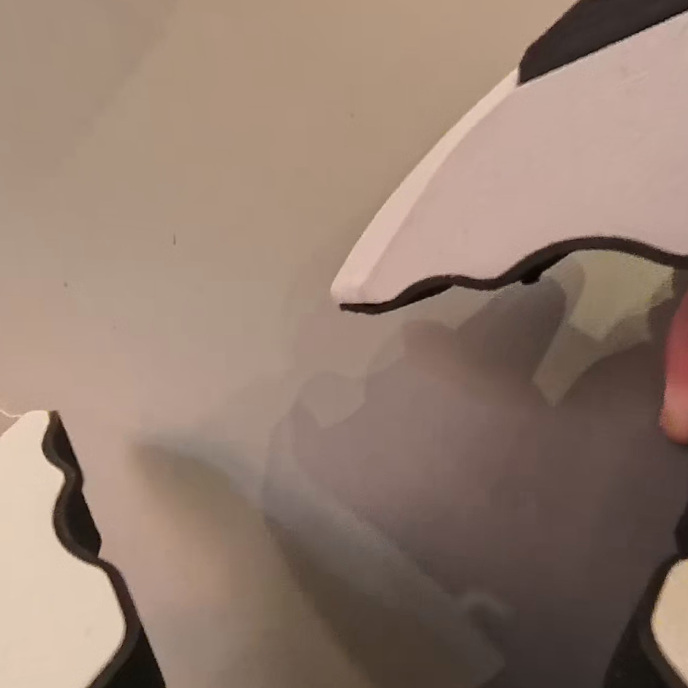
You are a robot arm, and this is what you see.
(1) camera to point column 208, row 558 distance pls
Solution: 139 mm or so.
(2) What's the z-distance of point column 224, row 212 from the camera?
Solution: Somewhere near 165 mm.
(3) What's the distance between point column 284, row 315 and point column 224, row 212?
Solution: That's roughly 34 mm.
(4) Camera distance of point column 284, row 315?
Solution: It's roughly 154 mm from the lens.
(5) Which sits closer to the camera, point column 479, row 436 or point column 102, row 326, in this frame?
Solution: Should be point column 479, row 436.
(6) Can you tell me which is farther away, point column 482, row 432 or point column 62, row 493?
Solution: That's point column 482, row 432.
